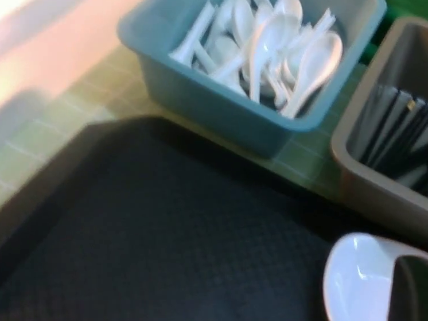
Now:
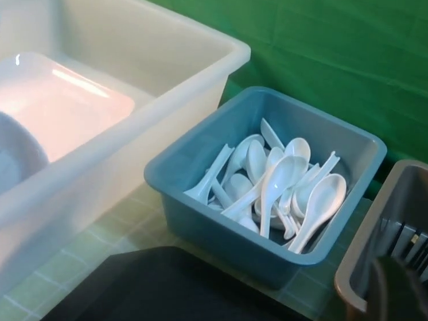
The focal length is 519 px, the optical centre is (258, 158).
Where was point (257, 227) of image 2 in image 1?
[246, 94]
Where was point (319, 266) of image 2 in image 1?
[312, 134]
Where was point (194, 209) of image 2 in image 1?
[178, 72]
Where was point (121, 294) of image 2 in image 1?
[102, 165]
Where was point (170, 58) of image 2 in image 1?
out of view
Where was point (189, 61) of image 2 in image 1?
out of view
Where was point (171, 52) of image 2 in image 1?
out of view
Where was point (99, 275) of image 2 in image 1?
[77, 145]
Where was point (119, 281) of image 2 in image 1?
[99, 151]
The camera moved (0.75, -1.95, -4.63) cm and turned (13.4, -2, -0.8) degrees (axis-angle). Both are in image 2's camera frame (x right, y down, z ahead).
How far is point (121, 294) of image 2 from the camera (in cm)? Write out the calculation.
Match in image 1: (102, 165)
Lens distortion: small
Without the rotation = (102, 165) rotated by (-13.4, 2, 0.8) degrees = (116, 286)
Disparity in y = 286 - 294 = -8 px, too small to triangulate
Depth by eye: about 55.9 cm
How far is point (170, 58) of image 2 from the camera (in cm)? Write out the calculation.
Match in image 1: out of view, so can't triangulate
Depth by eye: about 81.3 cm
